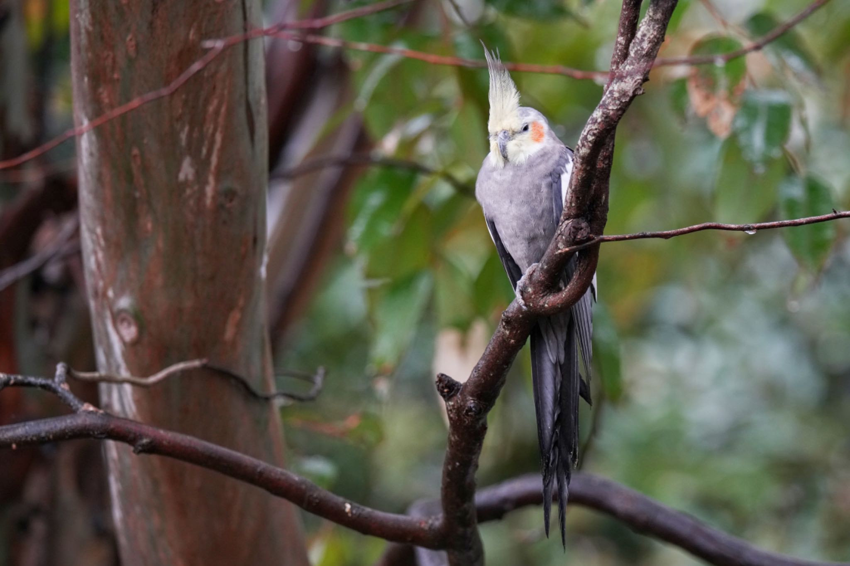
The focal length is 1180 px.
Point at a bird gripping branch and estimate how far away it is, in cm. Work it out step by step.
Location: (519, 247)
Opposite edges: (485, 47), (563, 540)
Size in pixels = sqrt((563 - 485)^2 + (540 - 47)^2) = 499 px
True size ≈ 31.0 cm
Depth = focal length * true size / size in pixels = 1180 * 31.0 / 499 = 73.3 cm
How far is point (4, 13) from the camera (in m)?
0.940
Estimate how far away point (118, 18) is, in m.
0.614
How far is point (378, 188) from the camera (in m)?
0.873
